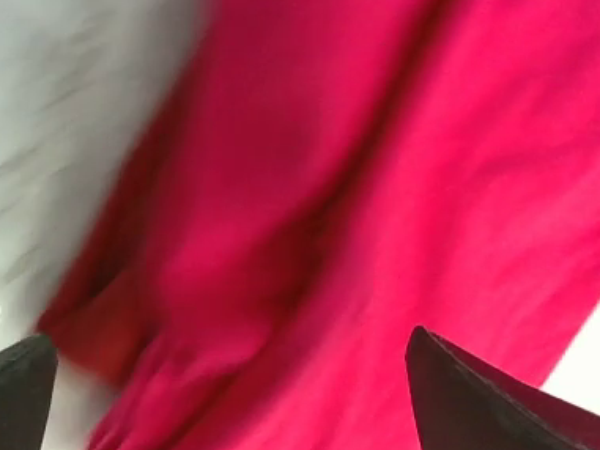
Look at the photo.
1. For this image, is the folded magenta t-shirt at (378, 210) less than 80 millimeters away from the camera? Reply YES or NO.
NO.
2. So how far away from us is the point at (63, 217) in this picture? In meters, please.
0.174
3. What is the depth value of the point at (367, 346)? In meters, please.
0.212
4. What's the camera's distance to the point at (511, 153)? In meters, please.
0.229
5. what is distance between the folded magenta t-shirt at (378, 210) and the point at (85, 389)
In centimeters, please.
11.2
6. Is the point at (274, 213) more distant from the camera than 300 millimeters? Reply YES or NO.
NO.
